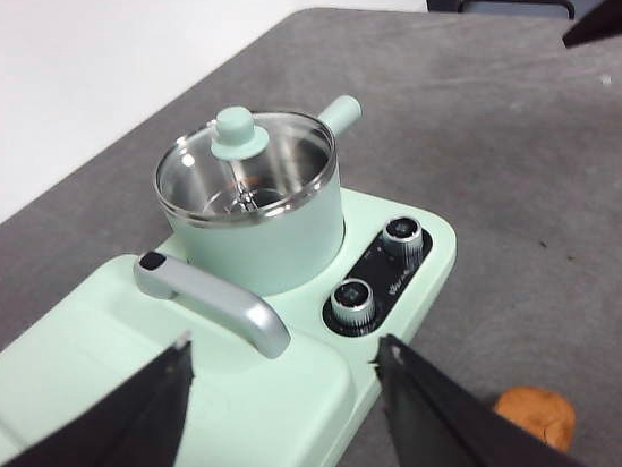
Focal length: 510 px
The estimated depth of the mint-green knob near 239,138 from the camera is 41.4 cm.
The estimated depth of the lid near 247,169 from the camera is 46.1 cm.
To be in line with the lid near 247,169, the fingertips should slide 3.5 cm to the left.
